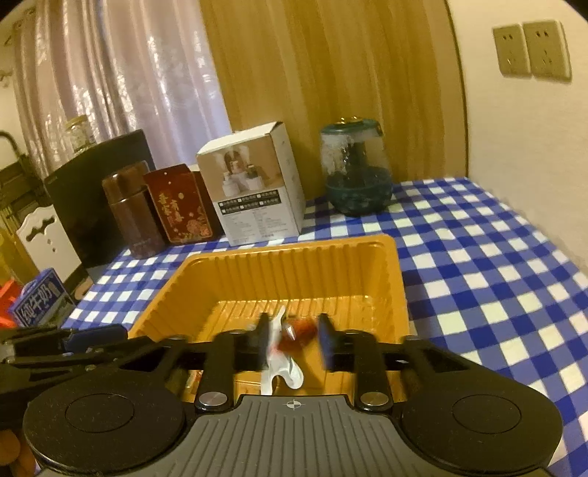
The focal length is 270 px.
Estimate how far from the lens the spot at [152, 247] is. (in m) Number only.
0.530

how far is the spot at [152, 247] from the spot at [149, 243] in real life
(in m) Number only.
0.011

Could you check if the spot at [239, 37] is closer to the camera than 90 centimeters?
yes

